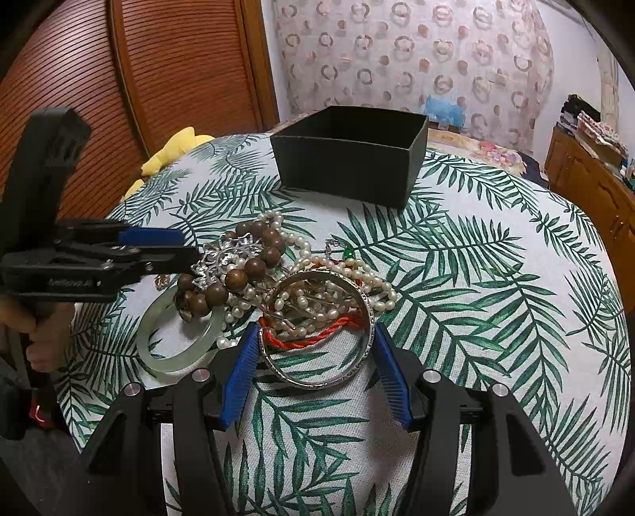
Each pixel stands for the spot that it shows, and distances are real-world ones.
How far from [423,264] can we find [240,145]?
0.352 meters

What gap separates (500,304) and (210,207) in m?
0.275

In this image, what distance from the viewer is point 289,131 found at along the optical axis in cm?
22.0

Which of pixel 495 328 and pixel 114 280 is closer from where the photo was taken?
pixel 114 280

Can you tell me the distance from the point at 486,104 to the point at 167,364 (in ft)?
7.255

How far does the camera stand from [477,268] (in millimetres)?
147

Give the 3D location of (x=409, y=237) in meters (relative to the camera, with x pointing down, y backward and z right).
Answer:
(-0.023, -0.175, 0.071)

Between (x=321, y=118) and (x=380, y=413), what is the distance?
0.296m

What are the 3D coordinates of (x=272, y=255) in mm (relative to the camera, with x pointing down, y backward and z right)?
(-8, -151, -28)

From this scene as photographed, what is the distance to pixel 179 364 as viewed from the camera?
121mm

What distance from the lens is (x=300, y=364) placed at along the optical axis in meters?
0.124

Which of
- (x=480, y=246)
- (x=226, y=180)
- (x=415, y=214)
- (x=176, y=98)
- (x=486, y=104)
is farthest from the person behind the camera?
(x=486, y=104)

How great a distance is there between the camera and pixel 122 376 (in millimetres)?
122

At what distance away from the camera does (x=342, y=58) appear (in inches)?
57.63

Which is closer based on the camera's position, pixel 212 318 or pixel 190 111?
pixel 212 318

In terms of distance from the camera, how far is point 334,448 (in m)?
0.093

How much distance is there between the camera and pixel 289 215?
21.0cm

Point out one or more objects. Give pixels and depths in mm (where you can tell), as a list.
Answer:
- silver bangle (318, 330)
- black box (349, 167): 187 mm
